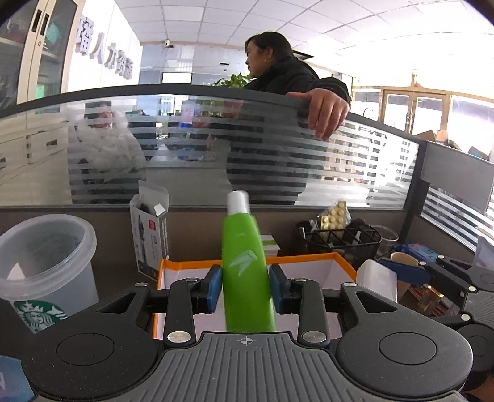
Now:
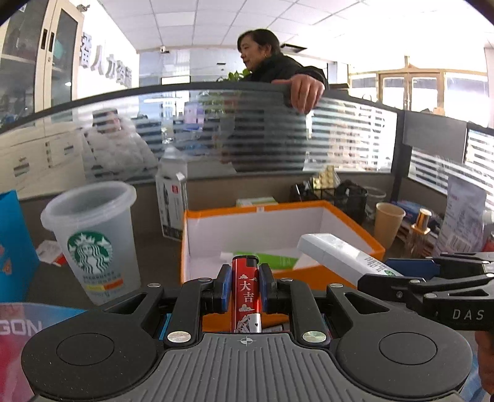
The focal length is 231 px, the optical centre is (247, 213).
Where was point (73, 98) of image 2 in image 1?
[62, 90]
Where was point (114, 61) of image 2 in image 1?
[115, 50]
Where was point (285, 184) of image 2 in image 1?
[288, 220]
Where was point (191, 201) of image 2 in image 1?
[173, 237]
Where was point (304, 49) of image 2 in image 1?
[311, 57]
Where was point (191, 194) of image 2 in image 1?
[174, 227]
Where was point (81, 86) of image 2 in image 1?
[77, 74]
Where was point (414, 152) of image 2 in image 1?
[431, 190]
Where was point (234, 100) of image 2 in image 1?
[236, 114]
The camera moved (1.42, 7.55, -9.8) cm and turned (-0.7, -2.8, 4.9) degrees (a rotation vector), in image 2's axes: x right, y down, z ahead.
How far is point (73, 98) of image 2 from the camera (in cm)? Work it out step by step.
In image 1: (62, 90)
Lens distortion: too large to triangulate
Depth ~ 93.6 cm
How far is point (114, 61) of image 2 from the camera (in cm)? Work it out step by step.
In image 1: (115, 50)
Lens distortion: too large to triangulate
Depth ~ 232.1 cm
